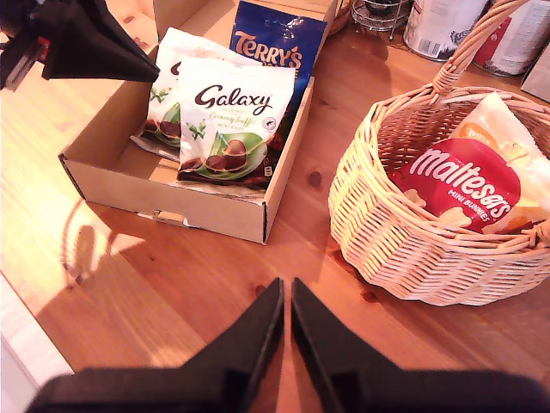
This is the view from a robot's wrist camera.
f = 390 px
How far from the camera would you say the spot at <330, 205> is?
362 mm.
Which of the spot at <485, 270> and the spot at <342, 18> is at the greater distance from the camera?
The spot at <342, 18>.
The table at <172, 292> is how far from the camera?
352 mm.
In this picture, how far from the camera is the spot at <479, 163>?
302 mm.
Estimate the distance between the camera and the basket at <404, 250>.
287 mm.
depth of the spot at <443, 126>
377 mm.
